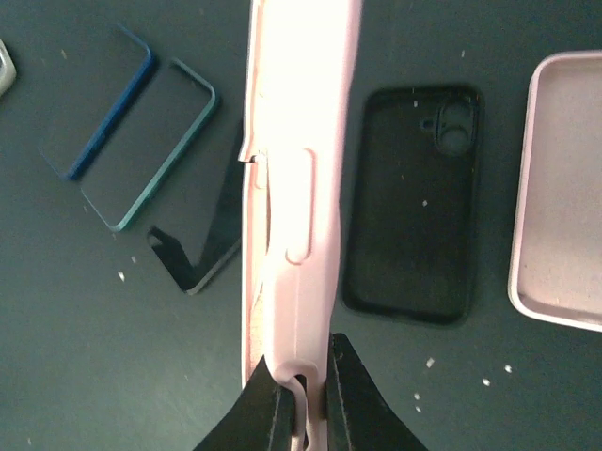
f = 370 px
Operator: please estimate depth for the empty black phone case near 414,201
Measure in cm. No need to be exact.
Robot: 23 centimeters
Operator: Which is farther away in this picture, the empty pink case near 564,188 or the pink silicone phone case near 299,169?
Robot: the empty pink case
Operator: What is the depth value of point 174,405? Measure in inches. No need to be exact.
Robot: 11 inches
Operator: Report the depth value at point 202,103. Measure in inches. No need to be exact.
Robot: 12 inches
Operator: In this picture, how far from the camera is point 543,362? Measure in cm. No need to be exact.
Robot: 19 centimeters
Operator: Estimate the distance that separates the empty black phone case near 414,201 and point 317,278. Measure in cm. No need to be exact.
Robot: 19 centimeters
